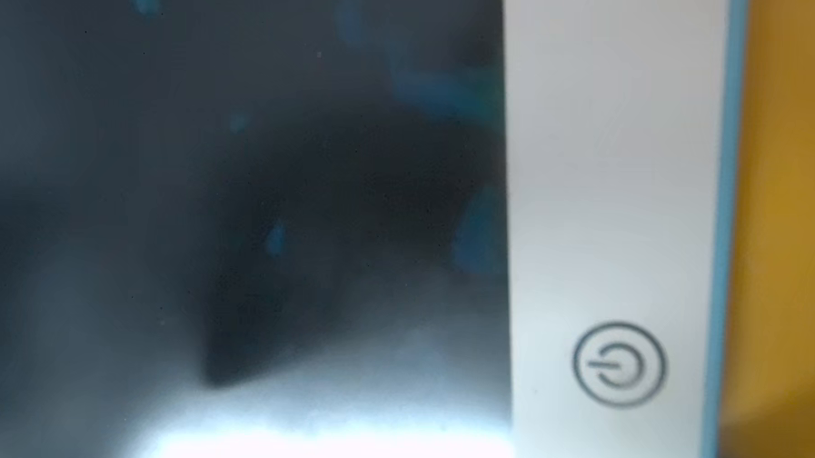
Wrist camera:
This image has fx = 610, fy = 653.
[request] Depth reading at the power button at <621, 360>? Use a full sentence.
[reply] From the lens, the power button at <621, 360> is about 3 inches away.
